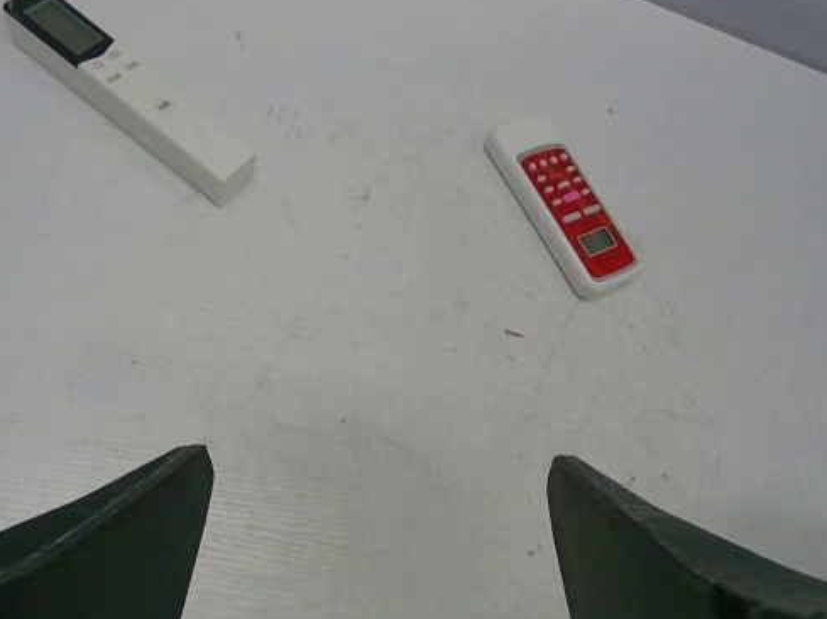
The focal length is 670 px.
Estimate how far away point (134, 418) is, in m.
0.32
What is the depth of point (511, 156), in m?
0.44
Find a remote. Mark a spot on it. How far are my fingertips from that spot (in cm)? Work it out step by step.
Where the fingertips would meet: at (376, 466), depth ≈ 14.9 cm
Remote: at (171, 127), depth ≈ 35.5 cm
Forward = object depth − fingertip depth = 35.5 − 14.9 = 20.6 cm
Right of the fingertips ≈ -11.7 cm
Down from the fingertips ≈ -15.8 cm
Total distance = √(forward² + right² + down²) = √(20.6² + (-11.7)² + (-15.8)²) = 28.5 cm
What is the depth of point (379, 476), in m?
0.35
